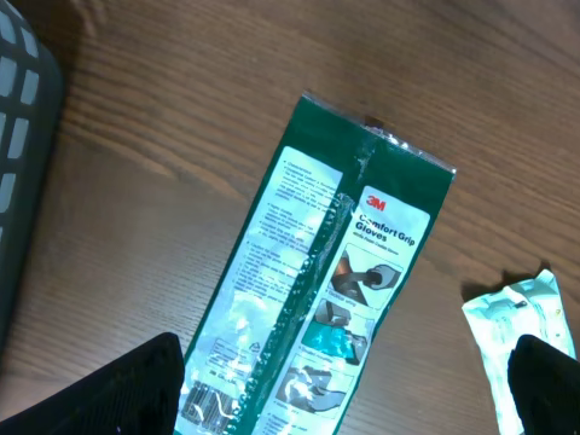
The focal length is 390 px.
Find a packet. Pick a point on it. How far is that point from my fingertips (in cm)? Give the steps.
Where the fingertips would meet: pixel (339, 357), depth ≈ 9.5 cm
Packet: pixel (347, 204), depth ≈ 30.6 cm
Forward = object depth − fingertip depth = 30.6 − 9.5 = 21.1 cm
Right of the fingertips ≈ 0.4 cm
Down from the fingertips ≈ -4.4 cm
Distance = √(forward² + right² + down²) = √(21.1² + 0.4² + (-4.4)²) = 21.6 cm
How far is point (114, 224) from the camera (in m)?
0.309
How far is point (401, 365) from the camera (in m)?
0.330
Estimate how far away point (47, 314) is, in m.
0.308
